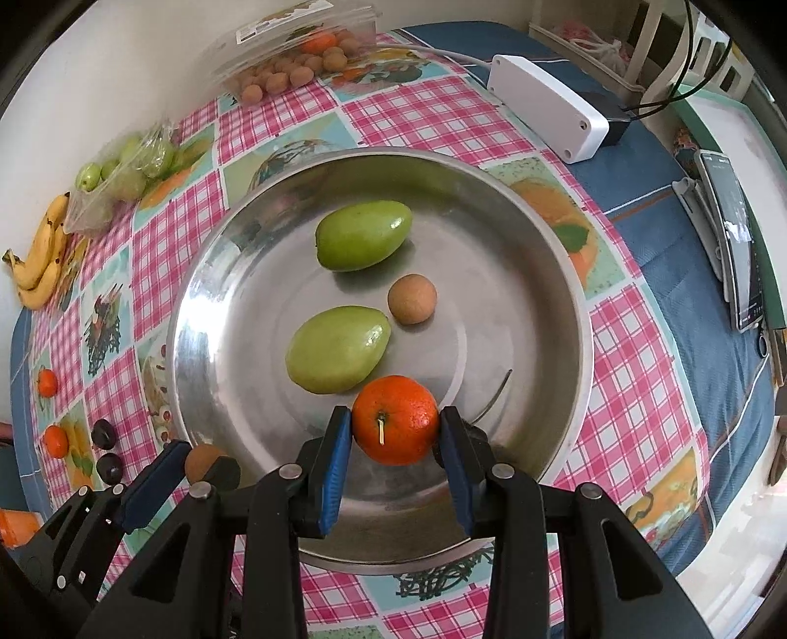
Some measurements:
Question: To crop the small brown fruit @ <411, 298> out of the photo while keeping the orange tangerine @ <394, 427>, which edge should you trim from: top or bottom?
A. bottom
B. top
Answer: B. top

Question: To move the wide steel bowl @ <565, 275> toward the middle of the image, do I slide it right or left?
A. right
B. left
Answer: B. left

